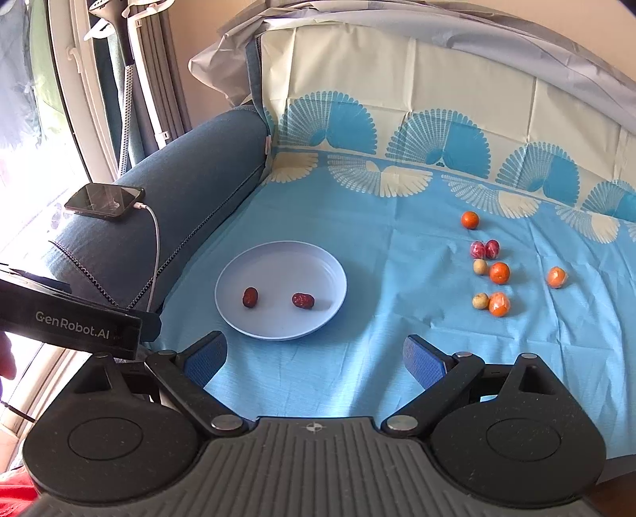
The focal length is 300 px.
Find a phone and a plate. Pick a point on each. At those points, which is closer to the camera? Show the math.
Phone: at (95, 200), depth ≈ 38.8 cm
Plate: at (283, 268), depth ≈ 48.6 cm
Compare the depths: 38.8 < 48.6
Closer to the camera: phone
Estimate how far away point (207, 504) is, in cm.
3.4
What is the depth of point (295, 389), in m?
0.347
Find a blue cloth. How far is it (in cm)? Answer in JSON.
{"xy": [405, 259], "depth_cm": 50.1}
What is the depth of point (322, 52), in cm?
60.6
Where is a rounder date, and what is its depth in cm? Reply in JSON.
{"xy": [303, 300], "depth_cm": 42.0}
